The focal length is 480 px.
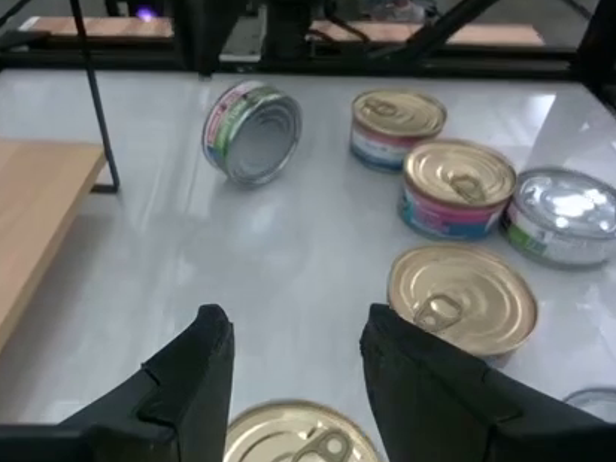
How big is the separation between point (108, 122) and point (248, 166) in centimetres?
19.0

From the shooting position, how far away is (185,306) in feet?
1.081

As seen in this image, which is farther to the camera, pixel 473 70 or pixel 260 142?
pixel 473 70

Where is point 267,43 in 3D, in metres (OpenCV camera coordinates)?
(-0.051, -0.226, 0.589)

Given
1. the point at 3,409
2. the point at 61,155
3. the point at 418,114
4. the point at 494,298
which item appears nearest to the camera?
the point at 3,409

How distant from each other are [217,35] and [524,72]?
0.419m

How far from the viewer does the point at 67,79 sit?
0.559m

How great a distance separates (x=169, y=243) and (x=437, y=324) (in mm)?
206

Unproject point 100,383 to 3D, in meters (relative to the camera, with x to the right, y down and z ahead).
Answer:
(-0.127, 0.094, 0.280)

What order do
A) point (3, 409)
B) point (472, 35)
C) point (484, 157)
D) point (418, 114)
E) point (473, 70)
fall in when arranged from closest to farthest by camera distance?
1. point (3, 409)
2. point (484, 157)
3. point (418, 114)
4. point (473, 70)
5. point (472, 35)

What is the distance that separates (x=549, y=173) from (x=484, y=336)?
0.186 m

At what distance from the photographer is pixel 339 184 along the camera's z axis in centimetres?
44.5

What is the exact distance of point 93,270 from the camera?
34.6 cm

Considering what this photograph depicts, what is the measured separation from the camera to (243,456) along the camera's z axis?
0.215 m

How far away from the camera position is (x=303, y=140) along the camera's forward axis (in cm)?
49.3

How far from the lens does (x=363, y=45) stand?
61.9cm

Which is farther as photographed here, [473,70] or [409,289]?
[473,70]

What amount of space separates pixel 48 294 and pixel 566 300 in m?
0.371

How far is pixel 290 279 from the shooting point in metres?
0.357

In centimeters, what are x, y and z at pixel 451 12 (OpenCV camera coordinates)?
(15.8, -24.6, 57.2)

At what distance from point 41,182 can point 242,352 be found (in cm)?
20.0

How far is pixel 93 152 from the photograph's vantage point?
37.6cm

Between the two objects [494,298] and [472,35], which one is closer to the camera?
[494,298]
